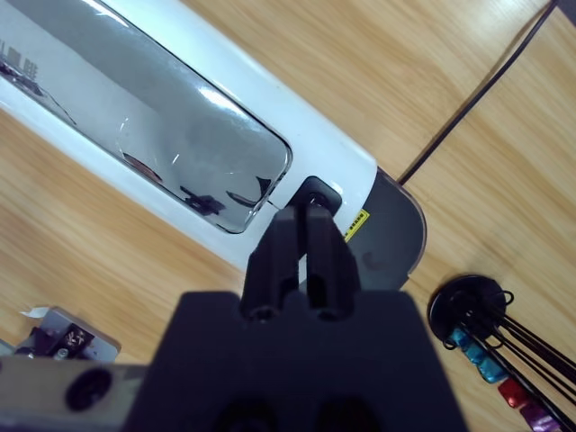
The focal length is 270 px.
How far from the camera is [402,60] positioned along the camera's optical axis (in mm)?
308

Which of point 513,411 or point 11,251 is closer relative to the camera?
point 11,251

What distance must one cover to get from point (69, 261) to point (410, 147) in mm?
465

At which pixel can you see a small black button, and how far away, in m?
[317, 189], 0.119 m

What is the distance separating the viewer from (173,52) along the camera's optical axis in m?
0.109

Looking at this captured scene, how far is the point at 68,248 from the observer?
13.63 inches

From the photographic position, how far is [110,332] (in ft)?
1.230

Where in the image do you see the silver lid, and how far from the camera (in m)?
(172, 135), 0.113 m

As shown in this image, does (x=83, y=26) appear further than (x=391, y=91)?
No

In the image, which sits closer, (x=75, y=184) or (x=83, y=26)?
(x=83, y=26)

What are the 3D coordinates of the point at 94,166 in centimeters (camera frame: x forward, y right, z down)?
(12.4, -9.4, -2.9)

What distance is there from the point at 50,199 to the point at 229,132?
355mm

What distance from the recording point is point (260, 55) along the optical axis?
11.94 inches

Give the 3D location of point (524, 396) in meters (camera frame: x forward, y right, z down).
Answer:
(0.249, 0.220, 0.162)

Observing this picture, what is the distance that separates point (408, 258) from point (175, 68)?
170mm

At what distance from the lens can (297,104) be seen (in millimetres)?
127

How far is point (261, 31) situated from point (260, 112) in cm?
24.9

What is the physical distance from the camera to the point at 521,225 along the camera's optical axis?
35.8 cm

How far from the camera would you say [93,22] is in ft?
0.337
